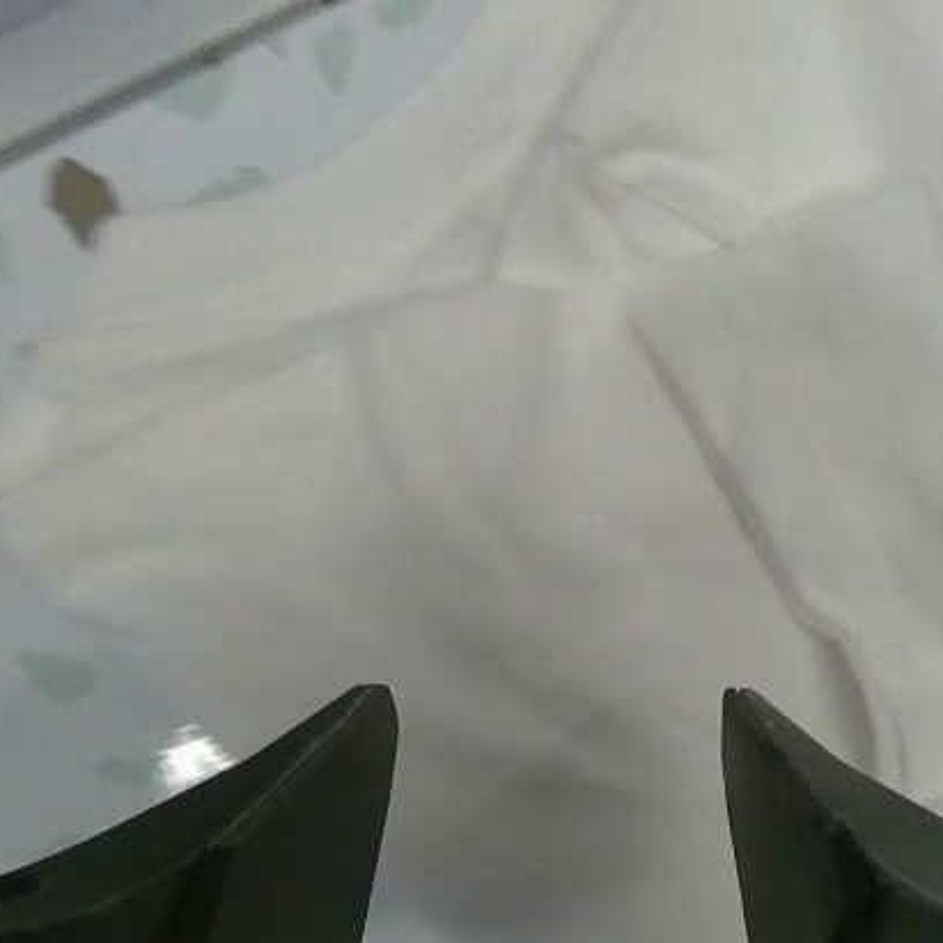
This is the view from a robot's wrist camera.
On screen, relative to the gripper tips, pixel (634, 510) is higher.
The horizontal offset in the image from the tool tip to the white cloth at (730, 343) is 0.036 metres to the right.
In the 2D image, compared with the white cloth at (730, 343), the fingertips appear lower.
